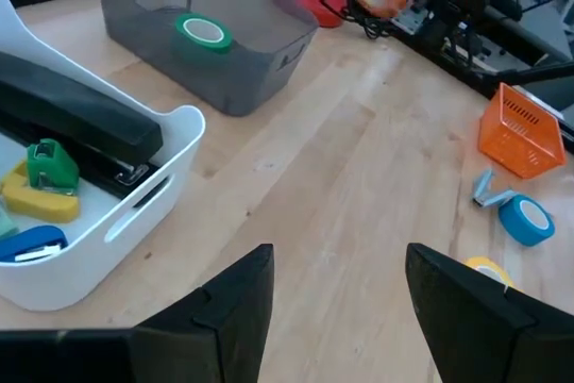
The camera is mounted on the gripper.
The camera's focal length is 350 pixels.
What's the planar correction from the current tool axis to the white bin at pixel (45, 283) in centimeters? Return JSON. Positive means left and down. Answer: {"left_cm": 13.4, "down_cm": 3.9}
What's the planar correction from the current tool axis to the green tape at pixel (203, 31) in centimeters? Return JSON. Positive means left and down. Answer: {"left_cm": 12.4, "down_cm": -9.6}
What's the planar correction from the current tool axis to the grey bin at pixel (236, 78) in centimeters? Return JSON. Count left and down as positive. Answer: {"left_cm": 7.6, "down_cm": -4.8}
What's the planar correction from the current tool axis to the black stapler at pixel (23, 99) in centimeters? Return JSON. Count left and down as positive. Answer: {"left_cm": 18.8, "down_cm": -3.9}
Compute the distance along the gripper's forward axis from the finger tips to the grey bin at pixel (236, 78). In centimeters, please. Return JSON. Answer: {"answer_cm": 23.7}
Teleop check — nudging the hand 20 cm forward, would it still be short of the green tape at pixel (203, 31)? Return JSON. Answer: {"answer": true}
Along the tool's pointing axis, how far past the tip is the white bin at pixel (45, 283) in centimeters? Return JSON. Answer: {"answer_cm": 4.0}
